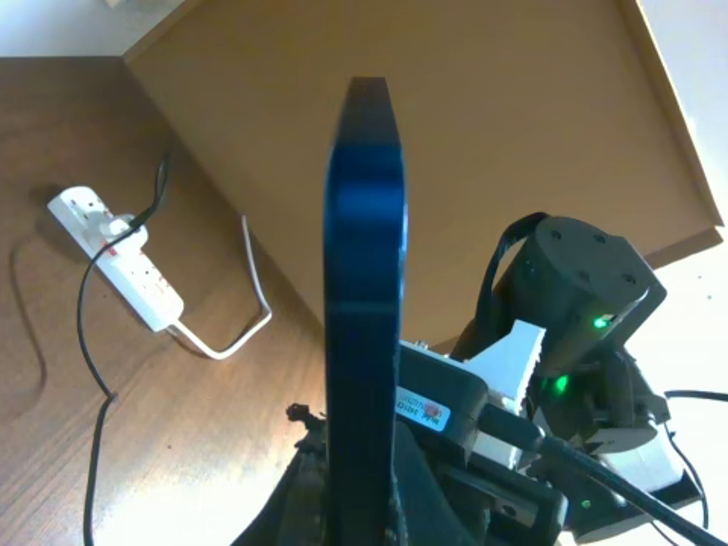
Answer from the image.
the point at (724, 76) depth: 60 in
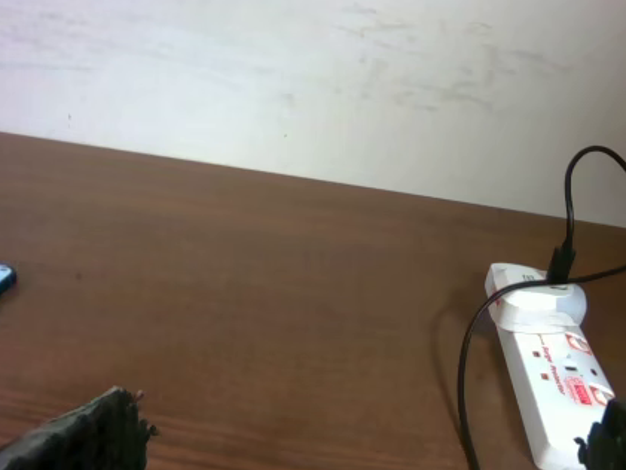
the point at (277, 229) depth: 20 in
